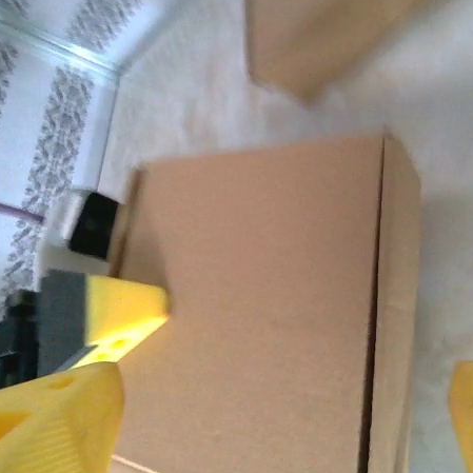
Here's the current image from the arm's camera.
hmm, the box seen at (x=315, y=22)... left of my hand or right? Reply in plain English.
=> In the photo, the box seen at (x=315, y=22) is found to the right of the gripper.
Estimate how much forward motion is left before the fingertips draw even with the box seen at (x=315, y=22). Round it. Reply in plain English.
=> To be level with the box seen at (x=315, y=22), the gripper must still advance 21 centimeters.
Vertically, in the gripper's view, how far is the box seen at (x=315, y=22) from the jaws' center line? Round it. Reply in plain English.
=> The gripper's vertical error to the box seen at (x=315, y=22), expressed in its own frame, is 8 centimeters up.
